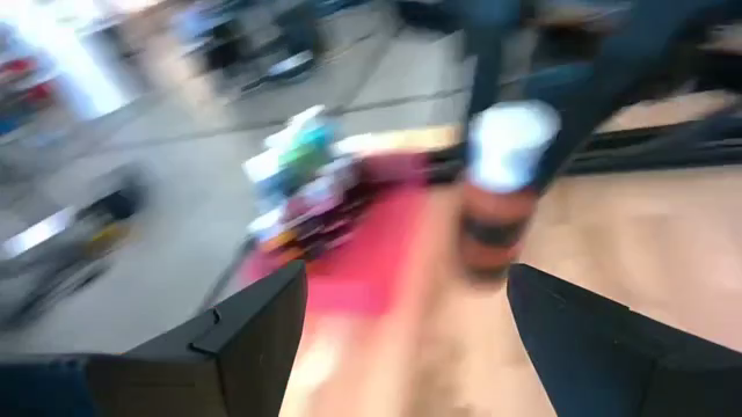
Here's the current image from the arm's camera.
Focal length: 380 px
How far do I need to slide sideways to line up with the bottle located at (516, 126)? Answer in a sentence.
Measured sideways from the fingers, the position of the bottle located at (516, 126) is 3.9 centimetres to the right.
Need depth of the bottle located at (516, 126) from the camera. Tell me briefly.
The depth of the bottle located at (516, 126) is 13.1 centimetres.
